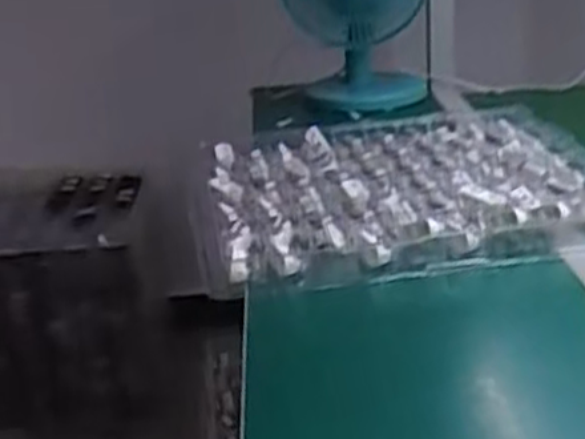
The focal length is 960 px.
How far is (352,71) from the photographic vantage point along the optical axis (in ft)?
4.743

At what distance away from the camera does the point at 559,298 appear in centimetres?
89.8

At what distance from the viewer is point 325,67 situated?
1471 millimetres

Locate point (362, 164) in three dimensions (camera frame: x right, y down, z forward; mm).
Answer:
(79, -62, 1093)

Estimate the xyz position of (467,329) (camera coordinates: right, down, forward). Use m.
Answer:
(0.168, 0.105, 0.916)

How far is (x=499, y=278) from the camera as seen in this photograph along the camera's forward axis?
2.910 ft

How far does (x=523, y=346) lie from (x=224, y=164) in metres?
0.411

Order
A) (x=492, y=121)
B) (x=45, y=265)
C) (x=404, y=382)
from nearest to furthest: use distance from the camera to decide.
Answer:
(x=404, y=382) < (x=492, y=121) < (x=45, y=265)

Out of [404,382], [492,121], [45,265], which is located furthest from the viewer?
[45,265]

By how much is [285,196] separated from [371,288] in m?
0.209

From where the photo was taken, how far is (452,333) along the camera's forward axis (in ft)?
3.004

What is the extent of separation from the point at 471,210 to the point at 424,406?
204 mm

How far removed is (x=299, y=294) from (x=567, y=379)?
29.2 cm

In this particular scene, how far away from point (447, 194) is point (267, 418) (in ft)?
0.974

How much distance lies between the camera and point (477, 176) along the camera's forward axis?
1041 mm

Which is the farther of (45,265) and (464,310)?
(45,265)

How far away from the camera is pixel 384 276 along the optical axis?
864 millimetres

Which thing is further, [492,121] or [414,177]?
[492,121]

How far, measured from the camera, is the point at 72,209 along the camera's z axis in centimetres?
203.7

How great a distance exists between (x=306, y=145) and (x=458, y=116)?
200 mm

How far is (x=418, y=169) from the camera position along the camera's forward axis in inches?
41.59

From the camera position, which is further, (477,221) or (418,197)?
(418,197)

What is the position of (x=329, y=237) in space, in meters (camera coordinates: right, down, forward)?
(0.034, 0.017, 0.890)
